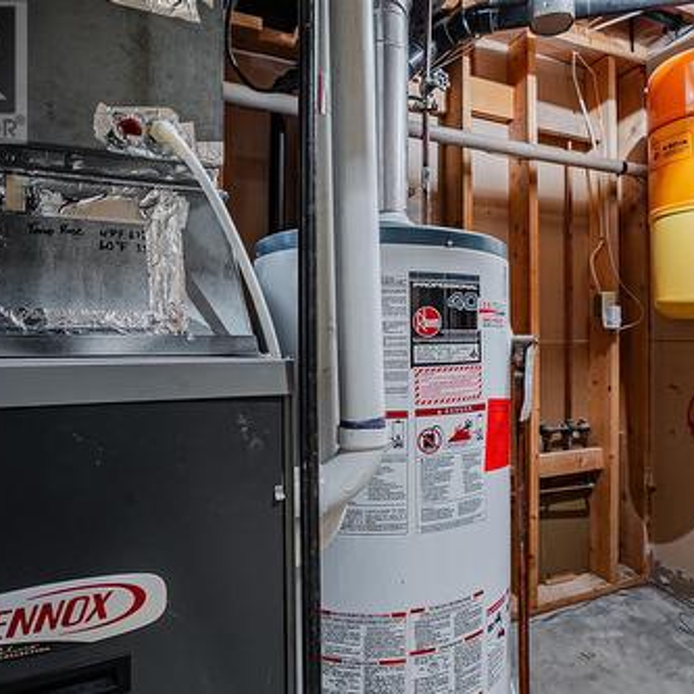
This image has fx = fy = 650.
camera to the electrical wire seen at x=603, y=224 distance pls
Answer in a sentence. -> The distance between the camera and the electrical wire seen at x=603, y=224 comes out to 2.03 m.
